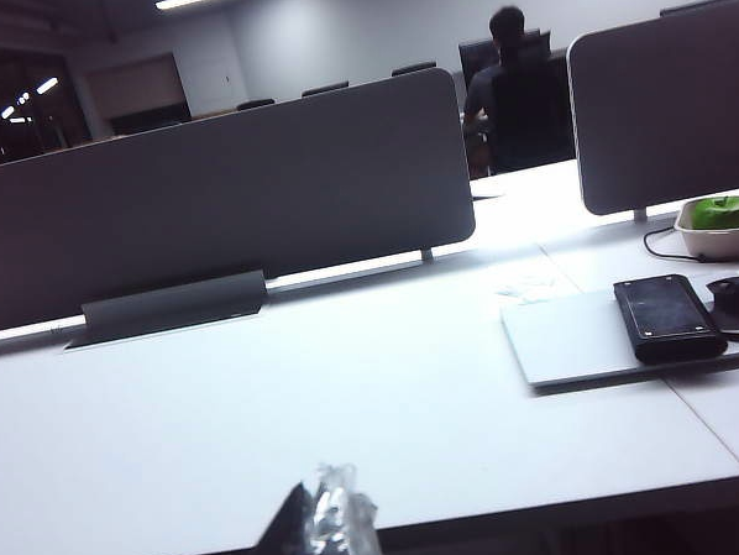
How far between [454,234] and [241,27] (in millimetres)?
4183

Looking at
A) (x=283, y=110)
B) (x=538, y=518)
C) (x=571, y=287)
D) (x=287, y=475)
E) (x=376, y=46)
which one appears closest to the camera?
(x=538, y=518)

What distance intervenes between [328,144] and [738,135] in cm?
80.1

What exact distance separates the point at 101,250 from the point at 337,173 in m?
0.524

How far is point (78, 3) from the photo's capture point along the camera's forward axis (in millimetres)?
4762

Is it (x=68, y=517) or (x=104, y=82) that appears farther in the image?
(x=104, y=82)

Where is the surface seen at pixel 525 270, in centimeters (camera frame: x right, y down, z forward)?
(27.8, -1.3, 100.2)

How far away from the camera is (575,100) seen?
1.107 m

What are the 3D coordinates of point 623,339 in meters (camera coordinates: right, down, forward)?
(0.302, 0.074, 0.675)

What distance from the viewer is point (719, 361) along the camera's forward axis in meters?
0.600

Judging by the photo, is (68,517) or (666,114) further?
(666,114)

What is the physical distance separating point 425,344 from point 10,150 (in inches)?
191.83

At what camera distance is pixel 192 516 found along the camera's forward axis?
53.4 centimetres

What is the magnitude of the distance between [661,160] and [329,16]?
12.879 ft

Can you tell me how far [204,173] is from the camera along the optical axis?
1124 millimetres

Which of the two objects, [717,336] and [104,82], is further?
[104,82]

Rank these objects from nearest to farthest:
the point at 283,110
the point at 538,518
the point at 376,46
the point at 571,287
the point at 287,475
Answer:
the point at 538,518 → the point at 287,475 → the point at 571,287 → the point at 283,110 → the point at 376,46

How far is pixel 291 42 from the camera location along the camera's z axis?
4606 mm

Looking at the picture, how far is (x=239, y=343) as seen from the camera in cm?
94.2

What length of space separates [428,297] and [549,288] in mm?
199

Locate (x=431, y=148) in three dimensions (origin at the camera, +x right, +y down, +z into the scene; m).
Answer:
(0.125, -0.257, 1.123)

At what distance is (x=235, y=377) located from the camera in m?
0.811

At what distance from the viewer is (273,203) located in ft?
3.773
